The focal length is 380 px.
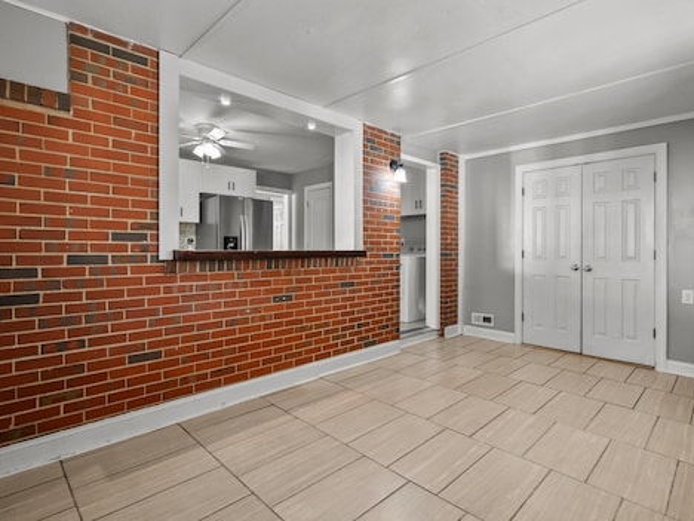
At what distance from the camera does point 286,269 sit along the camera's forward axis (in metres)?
3.09

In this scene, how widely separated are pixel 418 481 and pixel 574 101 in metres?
3.05

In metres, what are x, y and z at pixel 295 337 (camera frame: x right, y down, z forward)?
(-0.42, 0.63, 3.16)

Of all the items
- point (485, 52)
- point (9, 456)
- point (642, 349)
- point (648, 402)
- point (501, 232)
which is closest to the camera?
point (9, 456)

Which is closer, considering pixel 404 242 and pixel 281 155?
pixel 281 155

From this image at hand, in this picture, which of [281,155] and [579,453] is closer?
[579,453]

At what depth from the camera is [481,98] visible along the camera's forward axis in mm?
3073

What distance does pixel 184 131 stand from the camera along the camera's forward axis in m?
4.36

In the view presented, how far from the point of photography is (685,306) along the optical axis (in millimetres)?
3431

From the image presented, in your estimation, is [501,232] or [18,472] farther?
[501,232]

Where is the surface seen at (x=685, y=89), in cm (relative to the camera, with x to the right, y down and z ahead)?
(252, -127, 286)

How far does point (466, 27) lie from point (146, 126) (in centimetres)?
193

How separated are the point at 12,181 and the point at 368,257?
2.67m

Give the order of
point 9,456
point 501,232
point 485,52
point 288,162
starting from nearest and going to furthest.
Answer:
point 9,456 → point 485,52 → point 501,232 → point 288,162

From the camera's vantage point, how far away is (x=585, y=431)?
236 cm

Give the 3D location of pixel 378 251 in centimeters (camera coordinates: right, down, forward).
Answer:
(32, -9, 385)

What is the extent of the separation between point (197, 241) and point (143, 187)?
8.99 ft

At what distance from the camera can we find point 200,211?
4930 millimetres

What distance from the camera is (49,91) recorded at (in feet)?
6.47

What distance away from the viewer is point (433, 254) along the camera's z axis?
15.5 ft

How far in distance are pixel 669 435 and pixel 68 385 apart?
3432 millimetres

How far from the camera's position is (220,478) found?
1.86 meters

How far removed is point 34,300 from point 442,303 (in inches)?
154
